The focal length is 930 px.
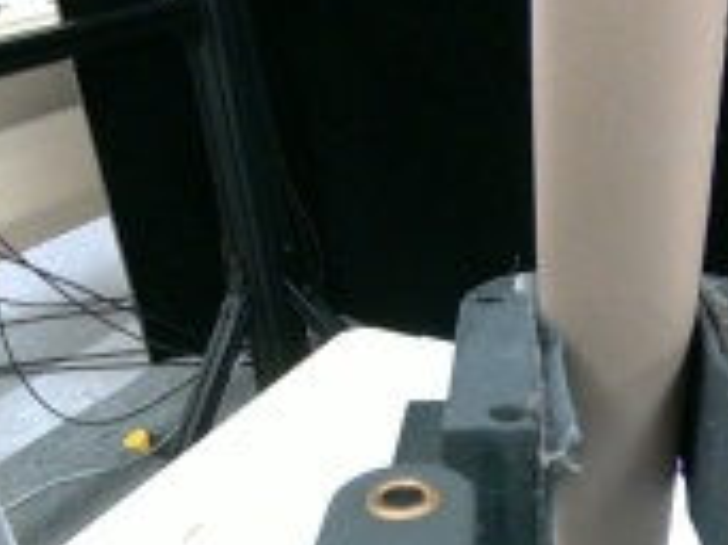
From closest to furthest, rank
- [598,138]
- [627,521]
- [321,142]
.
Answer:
[598,138]
[627,521]
[321,142]

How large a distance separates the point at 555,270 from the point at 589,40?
24 millimetres

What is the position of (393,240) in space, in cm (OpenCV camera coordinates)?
(5.6, -5.3, 156.9)

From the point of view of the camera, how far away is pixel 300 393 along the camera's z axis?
2.299ft

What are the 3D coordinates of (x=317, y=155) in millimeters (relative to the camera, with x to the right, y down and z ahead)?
(-70, -195, 1588)

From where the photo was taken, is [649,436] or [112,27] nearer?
[649,436]

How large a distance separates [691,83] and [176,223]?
159.9 cm

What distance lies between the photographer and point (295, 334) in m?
1.70

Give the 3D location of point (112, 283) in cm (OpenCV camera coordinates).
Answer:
(-50.3, 2.3, 203.5)

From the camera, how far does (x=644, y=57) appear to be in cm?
8.0

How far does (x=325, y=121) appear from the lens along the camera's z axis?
5.060ft

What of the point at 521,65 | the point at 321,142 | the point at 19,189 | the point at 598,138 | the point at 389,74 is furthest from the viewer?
the point at 19,189

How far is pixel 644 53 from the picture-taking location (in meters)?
0.08

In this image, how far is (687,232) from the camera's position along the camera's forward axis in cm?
8.9

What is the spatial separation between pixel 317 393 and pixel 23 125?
1260 millimetres

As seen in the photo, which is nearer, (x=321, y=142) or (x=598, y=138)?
(x=598, y=138)

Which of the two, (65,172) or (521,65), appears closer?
(521,65)

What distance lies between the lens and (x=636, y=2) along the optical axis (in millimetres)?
78

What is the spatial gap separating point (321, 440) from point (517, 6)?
0.83m

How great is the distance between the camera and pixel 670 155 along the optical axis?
84 mm

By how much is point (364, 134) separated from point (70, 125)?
0.63m

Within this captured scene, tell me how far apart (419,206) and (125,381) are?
842 millimetres

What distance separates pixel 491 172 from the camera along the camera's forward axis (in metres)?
1.40
